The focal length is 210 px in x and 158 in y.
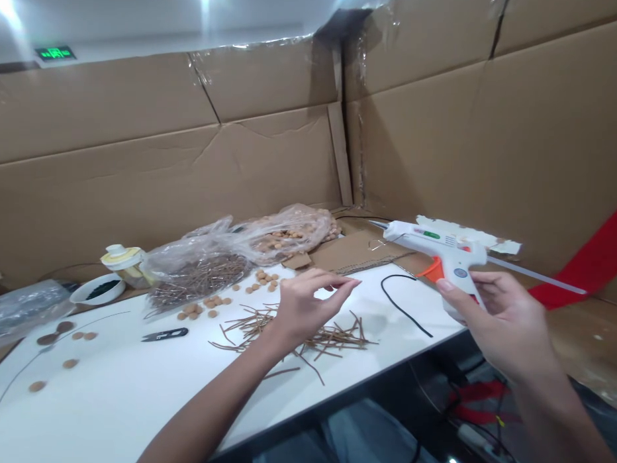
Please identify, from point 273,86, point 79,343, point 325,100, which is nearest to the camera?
point 79,343

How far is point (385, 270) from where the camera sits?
49.4cm

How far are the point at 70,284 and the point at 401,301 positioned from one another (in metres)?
0.908

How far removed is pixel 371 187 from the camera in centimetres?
72.4

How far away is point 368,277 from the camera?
480 mm

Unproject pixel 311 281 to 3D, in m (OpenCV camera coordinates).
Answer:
(0.002, 0.070, 0.229)

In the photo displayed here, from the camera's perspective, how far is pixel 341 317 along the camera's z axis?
40.0 centimetres

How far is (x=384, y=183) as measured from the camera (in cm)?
65.0

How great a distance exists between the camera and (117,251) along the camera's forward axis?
0.499 m

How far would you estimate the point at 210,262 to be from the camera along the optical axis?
523mm

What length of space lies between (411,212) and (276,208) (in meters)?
0.416

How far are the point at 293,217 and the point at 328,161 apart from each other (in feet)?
1.102

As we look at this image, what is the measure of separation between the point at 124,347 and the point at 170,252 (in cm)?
25.3

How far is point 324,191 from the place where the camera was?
781 mm

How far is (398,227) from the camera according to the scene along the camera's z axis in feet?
0.792

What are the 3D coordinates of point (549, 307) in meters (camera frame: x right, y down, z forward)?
(0.379, 0.159, 0.375)

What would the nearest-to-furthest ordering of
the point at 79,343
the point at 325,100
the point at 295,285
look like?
the point at 295,285 < the point at 79,343 < the point at 325,100

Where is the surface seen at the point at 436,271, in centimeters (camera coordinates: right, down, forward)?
(13.4, 5.6, 23.9)

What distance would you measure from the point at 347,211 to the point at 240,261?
47.3 cm

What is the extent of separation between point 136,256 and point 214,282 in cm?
22.2

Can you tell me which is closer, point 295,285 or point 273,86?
point 295,285

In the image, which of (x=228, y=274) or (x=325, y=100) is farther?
(x=325, y=100)
